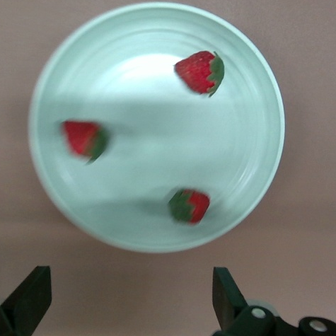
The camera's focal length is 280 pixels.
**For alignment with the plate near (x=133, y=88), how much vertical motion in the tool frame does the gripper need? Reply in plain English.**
Seen from the wrist camera, the plate near (x=133, y=88) sits off the gripper axis vertically, at 122 millimeters up.

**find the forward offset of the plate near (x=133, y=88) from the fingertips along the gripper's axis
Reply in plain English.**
Depth-wise, along the approach, the plate near (x=133, y=88) lies in front of the fingers by 69 millimeters.

